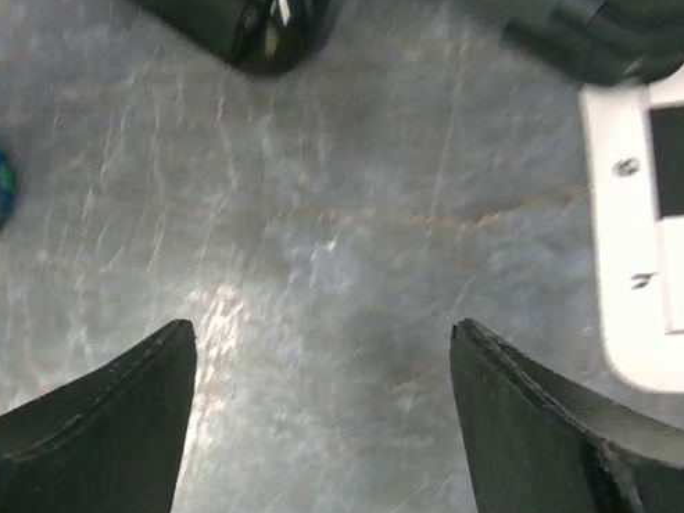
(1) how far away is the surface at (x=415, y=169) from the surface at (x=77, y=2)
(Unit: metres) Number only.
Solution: 0.154
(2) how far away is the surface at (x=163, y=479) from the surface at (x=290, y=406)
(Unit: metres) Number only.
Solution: 0.104
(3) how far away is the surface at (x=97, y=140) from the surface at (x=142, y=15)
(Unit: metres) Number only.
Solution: 0.052
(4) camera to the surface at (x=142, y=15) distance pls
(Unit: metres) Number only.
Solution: 0.234
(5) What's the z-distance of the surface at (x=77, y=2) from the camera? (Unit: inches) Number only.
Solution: 9.4
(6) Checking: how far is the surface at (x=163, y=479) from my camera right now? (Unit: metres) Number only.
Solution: 0.116
